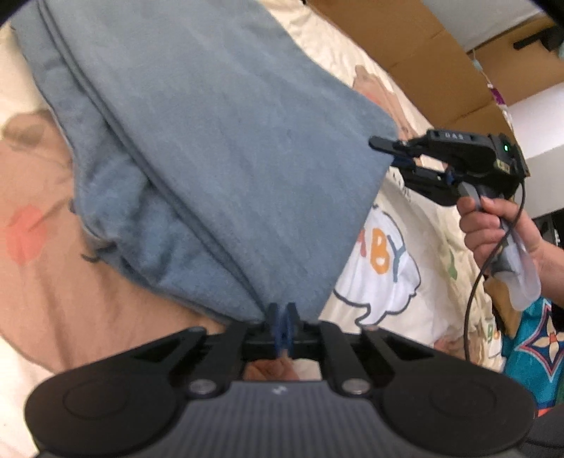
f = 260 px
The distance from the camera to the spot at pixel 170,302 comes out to 14.1 cm.
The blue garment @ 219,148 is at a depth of 17.2 cm.
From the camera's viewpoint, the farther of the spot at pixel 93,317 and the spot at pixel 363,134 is the spot at pixel 363,134.
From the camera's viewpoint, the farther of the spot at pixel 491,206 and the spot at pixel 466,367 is the spot at pixel 491,206.
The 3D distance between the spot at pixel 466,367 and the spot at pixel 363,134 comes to 28.1 cm.
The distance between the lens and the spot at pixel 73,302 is 10.9 cm.
